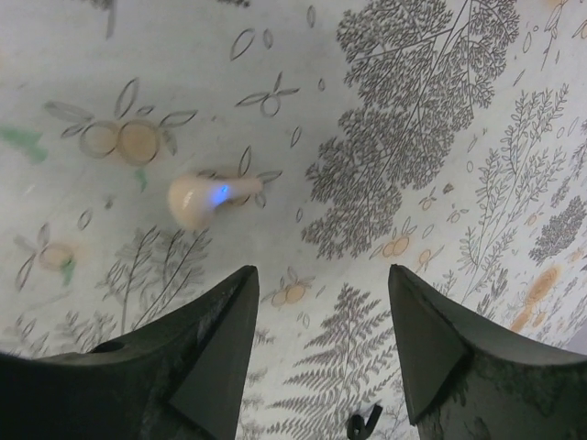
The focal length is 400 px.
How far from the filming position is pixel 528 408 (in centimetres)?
4.9

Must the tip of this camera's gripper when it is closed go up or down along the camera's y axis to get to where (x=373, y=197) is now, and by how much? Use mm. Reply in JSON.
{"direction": "up", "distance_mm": 30}

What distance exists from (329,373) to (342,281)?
69 millimetres

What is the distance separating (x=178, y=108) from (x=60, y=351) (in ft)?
0.304

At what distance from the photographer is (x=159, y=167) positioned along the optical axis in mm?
124

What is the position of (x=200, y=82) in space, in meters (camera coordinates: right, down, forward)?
(-0.027, -0.040, 0.117)

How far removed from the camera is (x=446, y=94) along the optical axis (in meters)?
0.162

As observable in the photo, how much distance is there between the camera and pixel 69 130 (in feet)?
0.356

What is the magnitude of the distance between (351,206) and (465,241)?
3.81 inches

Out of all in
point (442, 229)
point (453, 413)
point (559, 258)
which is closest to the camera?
point (453, 413)

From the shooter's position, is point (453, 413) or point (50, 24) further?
point (50, 24)

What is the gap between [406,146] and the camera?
16.6 centimetres

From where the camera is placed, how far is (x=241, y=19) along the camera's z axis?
113mm

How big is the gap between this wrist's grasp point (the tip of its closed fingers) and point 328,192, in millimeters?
33

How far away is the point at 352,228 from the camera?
176mm

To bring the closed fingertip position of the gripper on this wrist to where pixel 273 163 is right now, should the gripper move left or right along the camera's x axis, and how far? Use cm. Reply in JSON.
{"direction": "left", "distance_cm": 1.8}

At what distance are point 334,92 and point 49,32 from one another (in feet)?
0.269

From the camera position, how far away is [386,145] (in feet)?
0.528

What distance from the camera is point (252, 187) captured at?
0.467 feet

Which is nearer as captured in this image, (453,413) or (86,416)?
(86,416)

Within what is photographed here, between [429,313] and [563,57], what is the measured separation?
0.561 ft

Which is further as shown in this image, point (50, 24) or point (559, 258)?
point (559, 258)

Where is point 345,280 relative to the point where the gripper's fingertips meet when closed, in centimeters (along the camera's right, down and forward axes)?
(1.4, 1.0, 4.3)

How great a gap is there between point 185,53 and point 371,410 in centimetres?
26.0

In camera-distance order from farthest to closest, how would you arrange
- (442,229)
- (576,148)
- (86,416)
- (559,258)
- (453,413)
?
1. (559,258)
2. (576,148)
3. (442,229)
4. (453,413)
5. (86,416)

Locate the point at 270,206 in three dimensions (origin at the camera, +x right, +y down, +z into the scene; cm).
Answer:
(-0.8, -0.5, 15.0)

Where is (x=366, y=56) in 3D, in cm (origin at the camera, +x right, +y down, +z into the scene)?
(2.6, -5.7, 13.6)
